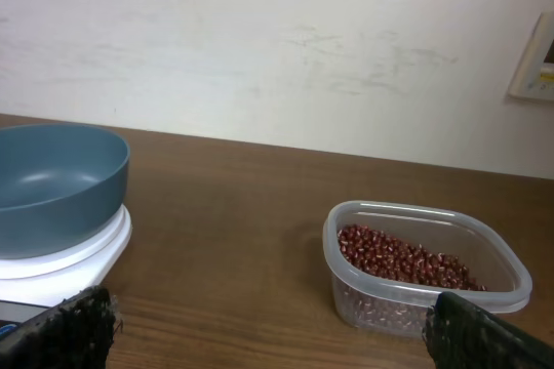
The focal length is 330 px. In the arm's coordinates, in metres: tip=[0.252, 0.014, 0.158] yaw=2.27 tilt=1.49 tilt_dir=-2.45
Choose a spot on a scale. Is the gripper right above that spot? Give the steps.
Scale: at (3, 290)
Going straight down, the gripper lands: below the picture
Gap right in the picture ≈ -0.209 m
Gap up in the picture ≈ 0.124 m
Picture right, in the arm's axes = (cos(yaw), sin(yaw)) = (cos(2.27), sin(2.27)) = (-0.644, 0.765)
Picture up, in the arm's axes = (-sin(yaw), cos(yaw)) = (-0.765, -0.644)
Move = gap right · picture right + gap up · picture up = -0.209 · (-0.644, 0.765) + 0.124 · (-0.765, -0.644) = (0.040, -0.240) m
Target = tip + move = (0.252, 0.014) + (0.040, -0.240) = (0.292, -0.226) m
Length of the move = √(0.040² + (-0.240)²) = 0.243 m
Lined up (within 0.02 m)? 0.243 ≥ 0.02, so no
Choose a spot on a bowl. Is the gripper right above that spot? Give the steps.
Bowl: at (39, 173)
Going straight down, the gripper lands: below the picture
Gap right in the picture ≈ -0.252 m
Gap up in the picture ≈ 0.255 m
Picture right, in the arm's axes = (cos(yaw), sin(yaw)) = (cos(2.27), sin(2.27)) = (-0.644, 0.765)
Picture up, in the arm's axes = (-sin(yaw), cos(yaw)) = (-0.765, -0.644)
Move = gap right · picture right + gap up · picture up = -0.252 · (-0.644, 0.765) + 0.255 · (-0.765, -0.644) = (-0.033, -0.357) m
Target = tip + move = (0.252, 0.014) + (-0.033, -0.357) = (0.219, -0.343) m
Length of the move = √((-0.033)² + (-0.357)²) = 0.359 m
Lined up (within 0.02 m)? 0.359 ≥ 0.02, so no
